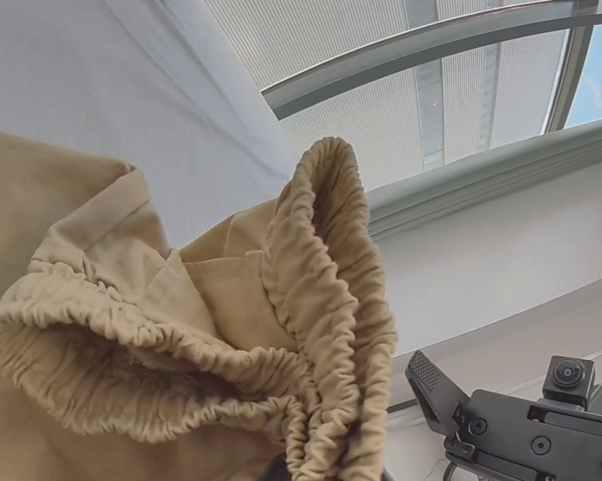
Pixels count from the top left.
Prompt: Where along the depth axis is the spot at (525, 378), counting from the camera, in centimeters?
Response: Relative to the camera, the spot at (525, 378) sits at a depth of 191.4 cm.

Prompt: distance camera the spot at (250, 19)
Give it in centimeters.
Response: The spot at (250, 19) appears at a camera distance of 106.4 cm.

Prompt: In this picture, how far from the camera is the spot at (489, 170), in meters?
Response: Seen from the camera, the spot at (489, 170) lies at a depth of 1.700 m.

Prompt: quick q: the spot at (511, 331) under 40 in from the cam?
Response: No.

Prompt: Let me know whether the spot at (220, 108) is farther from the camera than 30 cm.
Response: Yes.

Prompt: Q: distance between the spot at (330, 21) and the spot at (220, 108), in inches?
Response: Measured point to point, the spot at (330, 21) and the spot at (220, 108) are 33.8 in apart.

